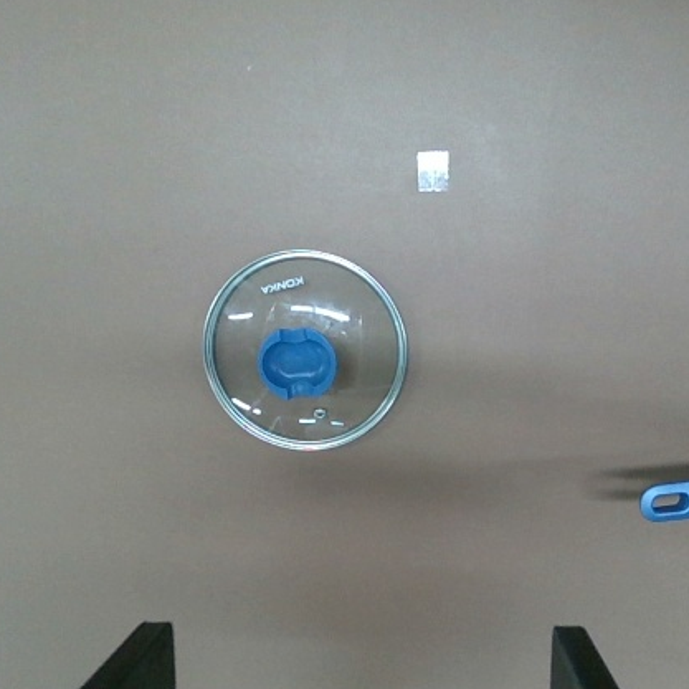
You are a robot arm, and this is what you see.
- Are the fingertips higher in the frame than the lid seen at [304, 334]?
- No.
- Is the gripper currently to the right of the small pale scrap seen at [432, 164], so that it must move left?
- No.
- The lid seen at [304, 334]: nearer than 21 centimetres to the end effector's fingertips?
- No.
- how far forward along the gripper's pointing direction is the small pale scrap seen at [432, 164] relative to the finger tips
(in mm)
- 365 millimetres.
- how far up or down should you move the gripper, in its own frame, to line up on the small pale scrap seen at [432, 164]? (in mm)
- Up 215 millimetres.
